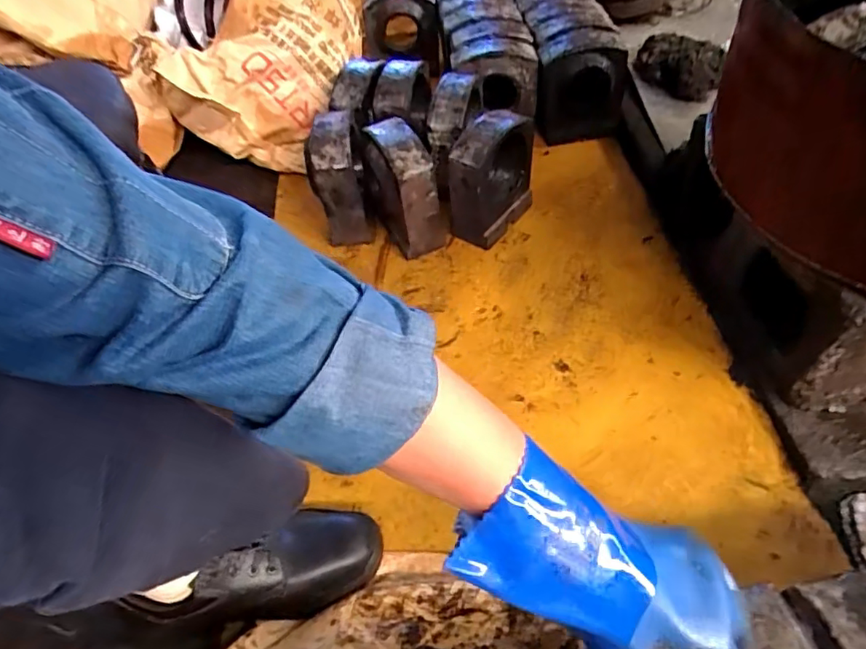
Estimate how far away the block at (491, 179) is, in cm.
95.5
